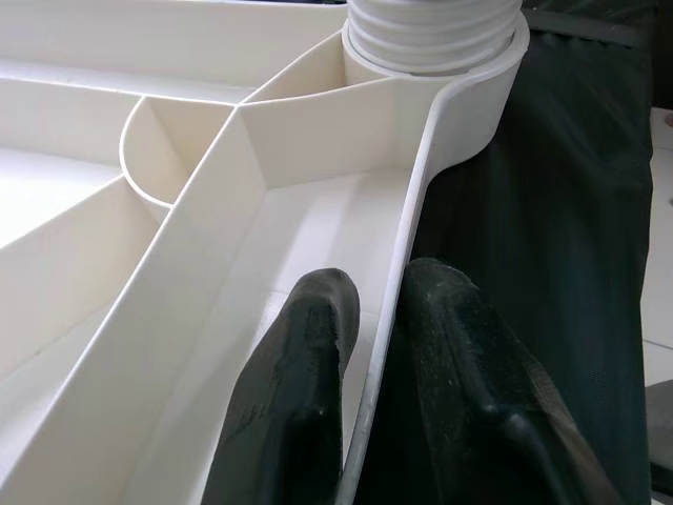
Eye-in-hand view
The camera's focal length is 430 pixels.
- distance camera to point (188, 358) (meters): 0.125
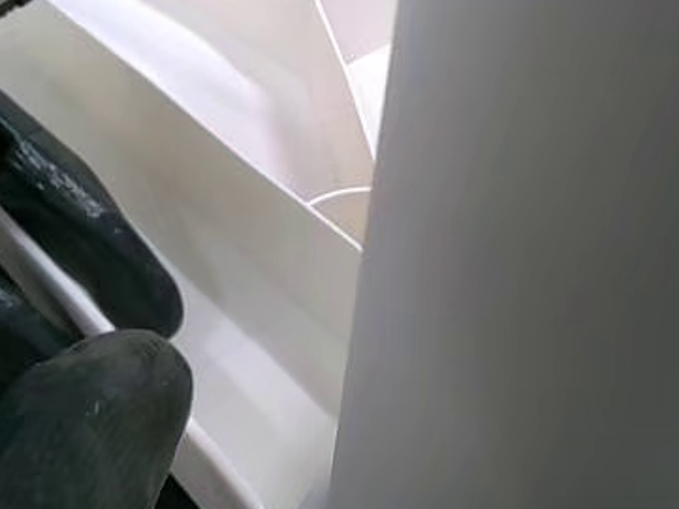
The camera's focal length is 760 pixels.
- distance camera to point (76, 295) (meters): 0.172
